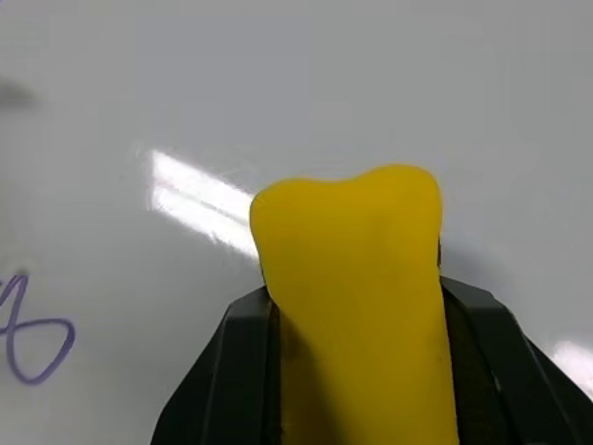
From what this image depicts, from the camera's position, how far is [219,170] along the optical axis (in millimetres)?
138

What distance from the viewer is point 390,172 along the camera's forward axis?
101mm

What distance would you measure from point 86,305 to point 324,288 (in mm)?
75

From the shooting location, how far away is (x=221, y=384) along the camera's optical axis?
0.231 ft

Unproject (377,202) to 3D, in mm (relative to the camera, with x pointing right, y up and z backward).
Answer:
(15, 3, -96)

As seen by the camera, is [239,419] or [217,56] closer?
[239,419]

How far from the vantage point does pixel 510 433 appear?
0.208ft

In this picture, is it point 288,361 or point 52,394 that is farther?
point 52,394

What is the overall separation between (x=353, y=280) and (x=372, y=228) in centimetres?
1.0

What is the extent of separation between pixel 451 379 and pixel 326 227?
0.033m

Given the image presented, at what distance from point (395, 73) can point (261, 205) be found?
0.189 ft

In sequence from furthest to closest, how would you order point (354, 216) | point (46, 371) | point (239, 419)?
point (46, 371), point (354, 216), point (239, 419)

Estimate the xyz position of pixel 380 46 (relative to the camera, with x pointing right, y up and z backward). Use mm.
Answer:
(21, 44, -138)

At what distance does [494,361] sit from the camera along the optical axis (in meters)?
0.071

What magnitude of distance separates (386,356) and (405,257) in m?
0.018

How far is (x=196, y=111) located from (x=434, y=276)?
8.5 centimetres

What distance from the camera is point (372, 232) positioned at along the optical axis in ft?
0.306

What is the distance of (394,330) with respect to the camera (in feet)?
0.281

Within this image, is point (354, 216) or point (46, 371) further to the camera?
point (46, 371)

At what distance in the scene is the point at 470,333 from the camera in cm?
7.9

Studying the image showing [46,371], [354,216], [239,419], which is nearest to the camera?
[239,419]

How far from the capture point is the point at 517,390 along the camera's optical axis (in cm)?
6.7

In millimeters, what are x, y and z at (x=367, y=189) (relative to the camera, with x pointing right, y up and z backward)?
(13, 6, -98)
